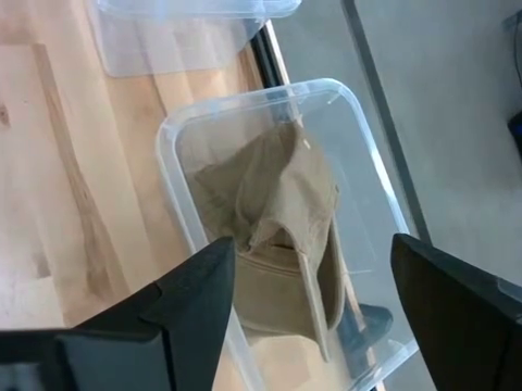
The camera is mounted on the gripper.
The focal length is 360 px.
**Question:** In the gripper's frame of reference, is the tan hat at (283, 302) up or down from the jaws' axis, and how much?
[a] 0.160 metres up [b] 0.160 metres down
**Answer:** b

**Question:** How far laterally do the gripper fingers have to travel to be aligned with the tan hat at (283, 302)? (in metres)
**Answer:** 0.016 metres to the left.

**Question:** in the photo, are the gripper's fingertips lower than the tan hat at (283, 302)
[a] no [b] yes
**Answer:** a

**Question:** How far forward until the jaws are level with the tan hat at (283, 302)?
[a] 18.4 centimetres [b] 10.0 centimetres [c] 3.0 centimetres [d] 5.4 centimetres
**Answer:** a

